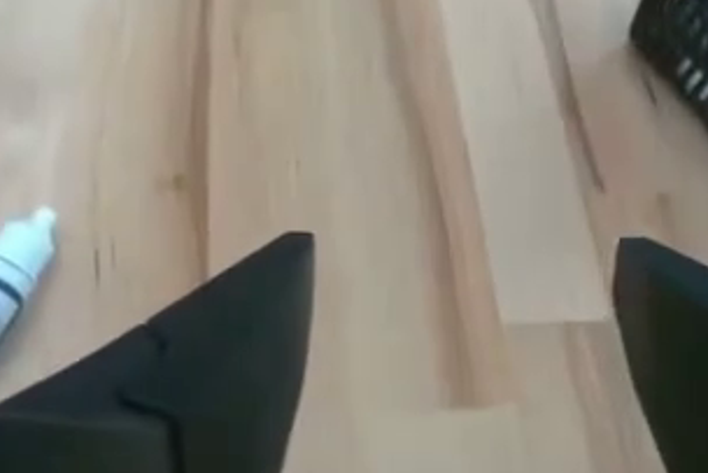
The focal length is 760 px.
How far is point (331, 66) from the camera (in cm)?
28.4
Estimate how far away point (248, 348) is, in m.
0.07
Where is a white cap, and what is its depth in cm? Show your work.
Pixel: (12, 259)
Edge pixels: (0, 231), (48, 263)
Span in pixels = √((48 − 0)² + (263 − 231)²) = 58 px
True span ≈ 1.5 cm
Depth = focal length × true span ÷ span in pixels = 760 × 1.5 ÷ 58 = 19.7 cm
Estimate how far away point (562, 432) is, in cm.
23.1
